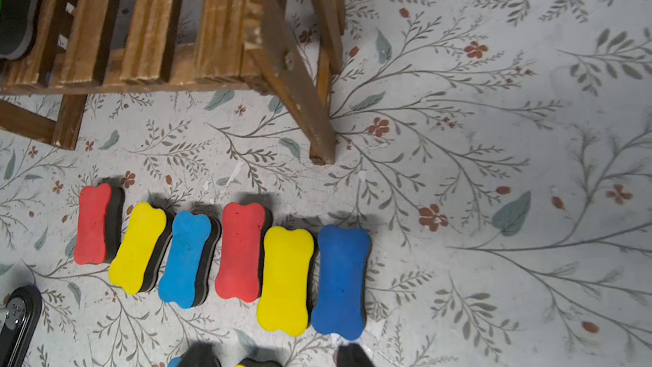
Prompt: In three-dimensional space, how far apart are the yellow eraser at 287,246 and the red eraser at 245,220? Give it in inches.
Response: 1.6 in

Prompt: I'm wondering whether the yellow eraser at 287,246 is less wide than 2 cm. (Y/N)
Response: N

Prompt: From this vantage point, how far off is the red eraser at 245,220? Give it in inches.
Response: 10.4 in

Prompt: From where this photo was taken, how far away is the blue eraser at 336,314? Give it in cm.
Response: 22.7 cm

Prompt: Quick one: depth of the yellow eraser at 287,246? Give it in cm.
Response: 24.9 cm

